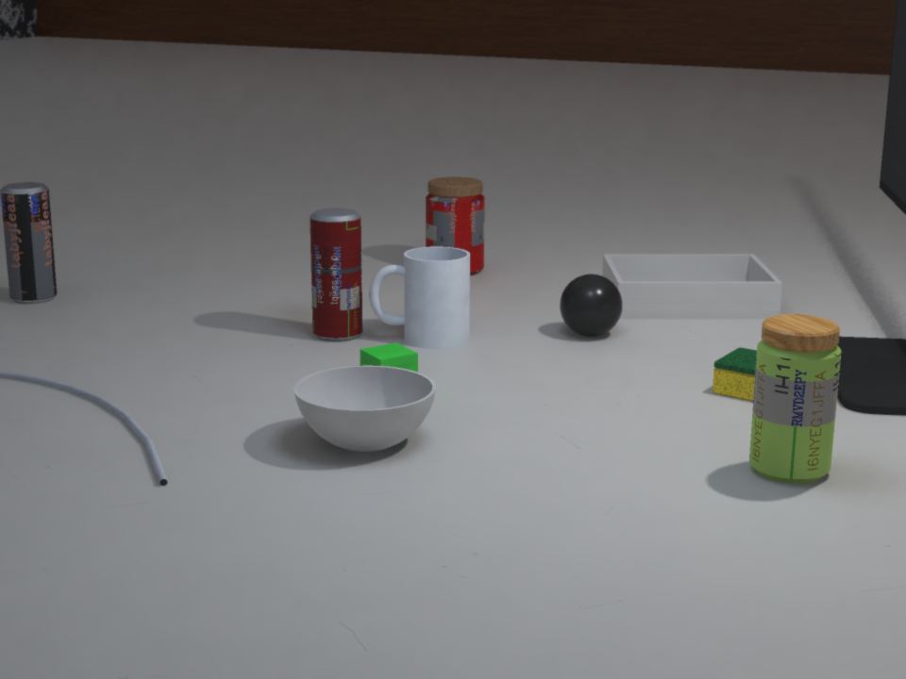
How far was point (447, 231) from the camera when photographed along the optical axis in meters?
1.703

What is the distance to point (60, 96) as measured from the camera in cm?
353.8

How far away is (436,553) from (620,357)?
1.622ft

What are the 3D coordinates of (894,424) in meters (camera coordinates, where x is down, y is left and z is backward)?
(0.075, -0.389, -1.217)

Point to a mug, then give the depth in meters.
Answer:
(430, 297), 1.414 meters

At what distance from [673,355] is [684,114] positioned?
6.388 feet

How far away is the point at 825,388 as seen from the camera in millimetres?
1062

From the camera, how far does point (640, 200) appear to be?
7.284ft

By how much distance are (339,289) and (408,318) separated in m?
0.078

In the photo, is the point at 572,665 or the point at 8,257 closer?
the point at 572,665

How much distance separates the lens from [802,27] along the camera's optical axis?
13.897 feet

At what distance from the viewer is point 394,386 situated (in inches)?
47.62

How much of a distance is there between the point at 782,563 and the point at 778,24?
3586mm

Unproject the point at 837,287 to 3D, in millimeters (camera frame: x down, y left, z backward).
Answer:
(-64, -470, -1686)

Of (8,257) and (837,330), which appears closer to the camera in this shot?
(837,330)

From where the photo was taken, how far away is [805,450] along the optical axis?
1072mm

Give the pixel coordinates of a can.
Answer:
(336,273)

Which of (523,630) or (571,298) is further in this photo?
(571,298)

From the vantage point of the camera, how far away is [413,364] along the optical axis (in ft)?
4.204
